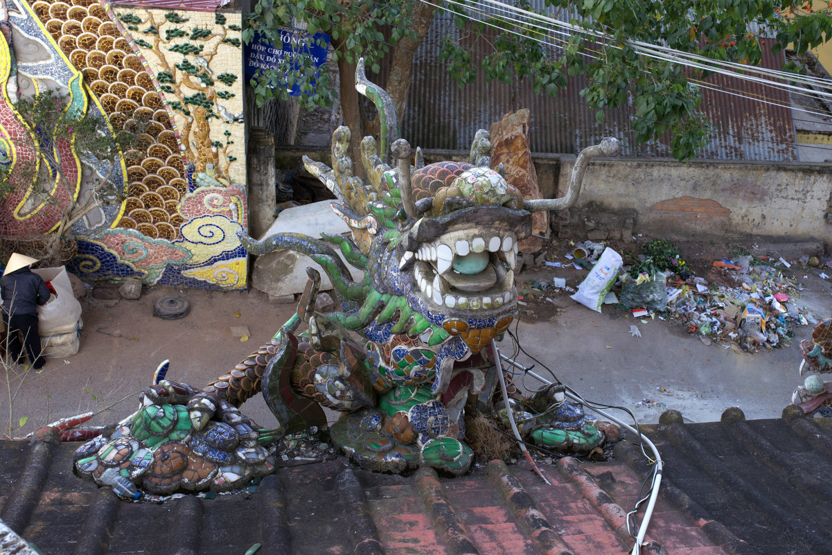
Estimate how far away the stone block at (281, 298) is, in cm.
884.4
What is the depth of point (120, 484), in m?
3.00
